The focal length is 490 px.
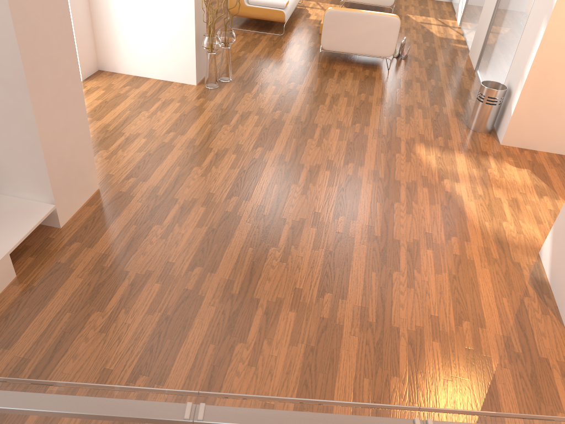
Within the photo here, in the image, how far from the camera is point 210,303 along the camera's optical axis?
2.76 m

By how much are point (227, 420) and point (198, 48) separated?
4429mm

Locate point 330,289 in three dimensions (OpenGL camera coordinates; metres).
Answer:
(0.29, -0.46, -2.93)

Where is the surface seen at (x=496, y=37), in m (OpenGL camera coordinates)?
(2.49, 2.03, -5.70)

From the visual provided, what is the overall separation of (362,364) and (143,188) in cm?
205

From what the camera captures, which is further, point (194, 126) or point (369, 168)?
point (194, 126)

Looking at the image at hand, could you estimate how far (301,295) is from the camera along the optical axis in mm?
2875

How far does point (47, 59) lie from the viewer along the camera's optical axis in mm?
2733

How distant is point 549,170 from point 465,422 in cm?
357

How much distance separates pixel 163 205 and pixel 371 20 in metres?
3.73

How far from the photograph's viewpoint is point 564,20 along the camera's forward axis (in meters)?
4.01

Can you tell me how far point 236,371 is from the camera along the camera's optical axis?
7.92 feet

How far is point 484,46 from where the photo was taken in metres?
6.21

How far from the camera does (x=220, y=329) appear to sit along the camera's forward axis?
8.59 feet

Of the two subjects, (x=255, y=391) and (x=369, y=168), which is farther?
(x=369, y=168)

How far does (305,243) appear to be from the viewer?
3265 mm

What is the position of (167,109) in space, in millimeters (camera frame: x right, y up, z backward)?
(-1114, 997, -4739)

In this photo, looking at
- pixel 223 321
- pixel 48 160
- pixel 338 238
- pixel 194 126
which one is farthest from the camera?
pixel 194 126

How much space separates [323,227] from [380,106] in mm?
2306

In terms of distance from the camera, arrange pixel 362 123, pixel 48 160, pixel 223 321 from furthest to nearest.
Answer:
pixel 362 123, pixel 48 160, pixel 223 321

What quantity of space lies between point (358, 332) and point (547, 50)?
122 inches

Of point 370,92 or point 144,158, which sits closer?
point 144,158

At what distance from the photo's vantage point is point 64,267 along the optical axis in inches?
114
